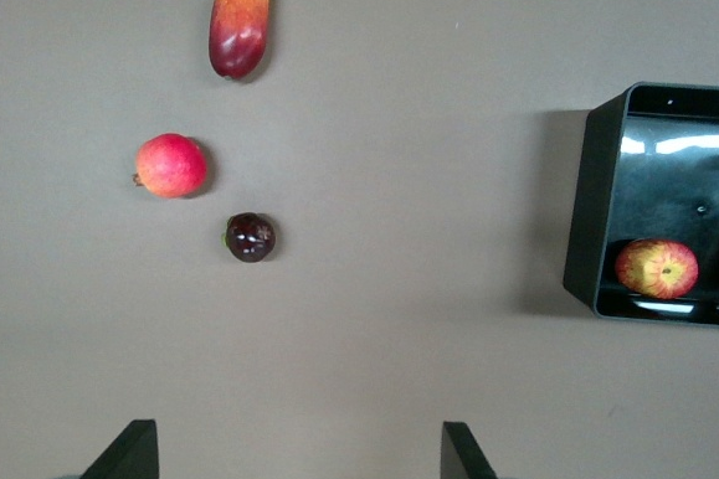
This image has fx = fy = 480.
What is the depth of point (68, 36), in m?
0.596
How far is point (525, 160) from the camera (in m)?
0.586
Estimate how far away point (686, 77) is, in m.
0.560
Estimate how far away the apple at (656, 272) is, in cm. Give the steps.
Real size ≈ 6.6 cm
Edges: (656, 238), (656, 297)
Size in the image = 297 − 238 = 59 px
Distance = focal length × real size / size in the image = 480 × 6.6 / 59 = 53.7 cm
